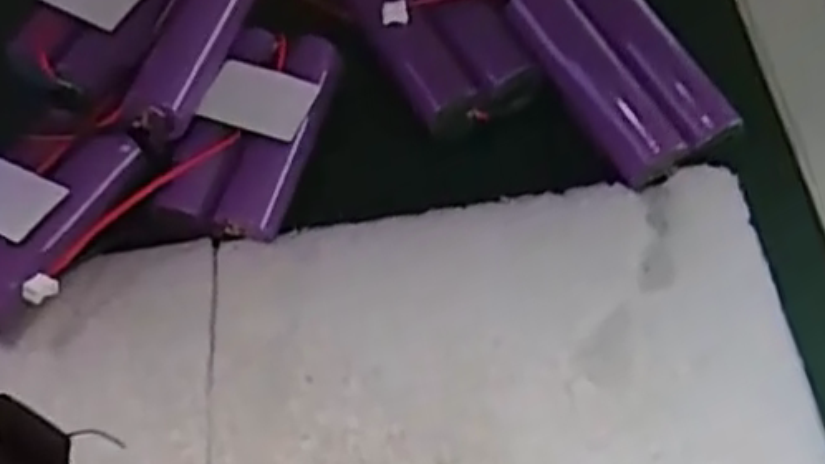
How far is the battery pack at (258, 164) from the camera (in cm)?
28.5
